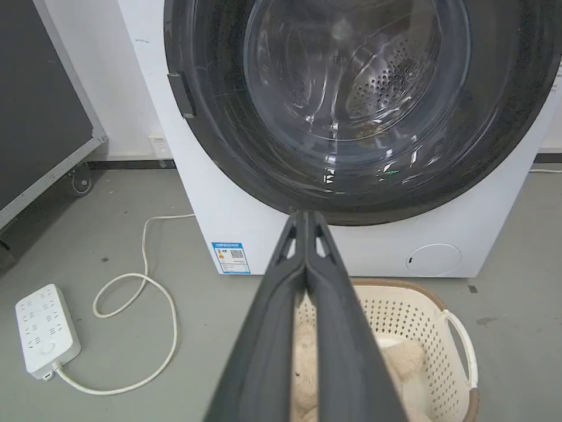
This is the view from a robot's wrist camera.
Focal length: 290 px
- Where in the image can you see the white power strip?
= [47, 329]
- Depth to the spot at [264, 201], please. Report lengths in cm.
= 49.9
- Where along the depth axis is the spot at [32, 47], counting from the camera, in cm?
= 86.4
